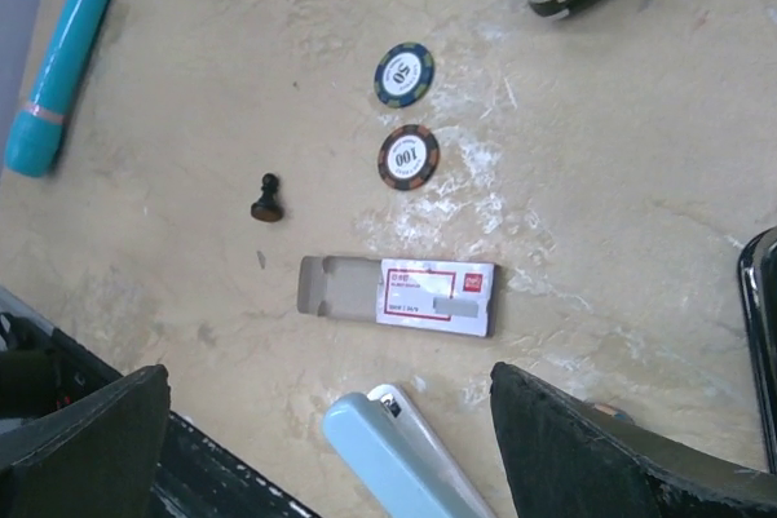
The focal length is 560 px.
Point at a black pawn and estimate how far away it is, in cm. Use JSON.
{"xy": [265, 207], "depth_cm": 38.3}
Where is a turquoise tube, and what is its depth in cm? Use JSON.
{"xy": [40, 119], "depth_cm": 54.1}
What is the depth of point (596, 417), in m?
0.10
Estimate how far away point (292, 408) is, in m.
0.38
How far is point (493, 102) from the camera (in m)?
0.31
